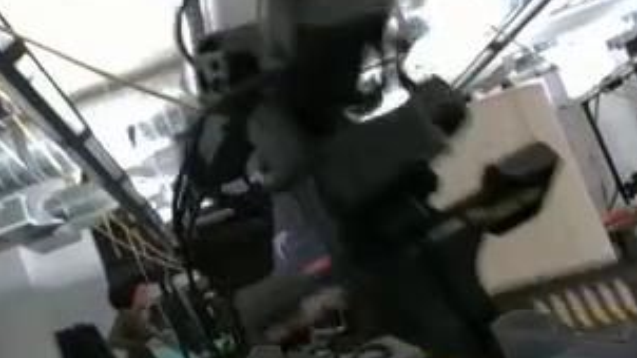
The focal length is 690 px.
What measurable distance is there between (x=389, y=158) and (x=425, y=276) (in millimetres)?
62

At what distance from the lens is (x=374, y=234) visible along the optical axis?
0.350m

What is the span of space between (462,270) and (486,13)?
4222mm

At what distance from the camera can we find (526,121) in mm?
621

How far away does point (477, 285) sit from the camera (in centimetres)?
34.8

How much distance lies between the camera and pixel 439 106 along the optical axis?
1.137 ft

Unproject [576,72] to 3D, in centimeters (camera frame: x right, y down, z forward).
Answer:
(163.7, -66.6, 475.9)

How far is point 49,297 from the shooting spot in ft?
15.106

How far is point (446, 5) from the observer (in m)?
4.359

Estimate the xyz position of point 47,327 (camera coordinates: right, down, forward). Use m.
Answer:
(-1.909, 1.041, 4.538)

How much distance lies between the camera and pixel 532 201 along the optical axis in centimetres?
38.0

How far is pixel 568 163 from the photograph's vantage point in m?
0.646

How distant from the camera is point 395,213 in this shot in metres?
0.352

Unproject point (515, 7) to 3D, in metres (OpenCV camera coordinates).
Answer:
(1.125, -0.986, 4.306)
